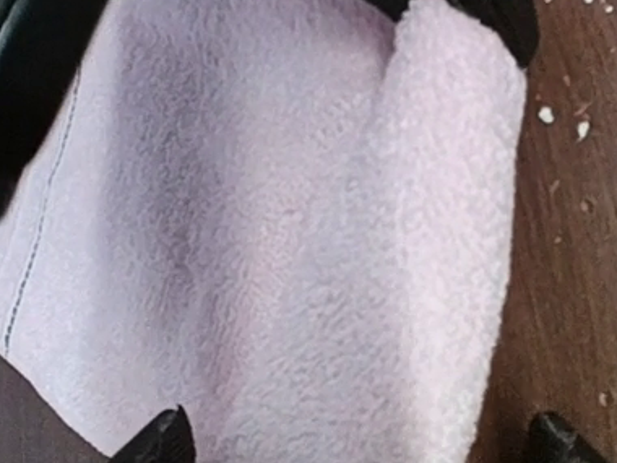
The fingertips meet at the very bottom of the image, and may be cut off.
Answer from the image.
In the wrist cam view, is the towel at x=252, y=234 up or down from where the gripper points, and by how much? Answer in centimetres. up by 1.2 centimeters
How much does the wrist need to advance for the fingertips to be even with the towel? Answer in centimetres. 5.5 centimeters
gripper to the towel: go left or go right? left
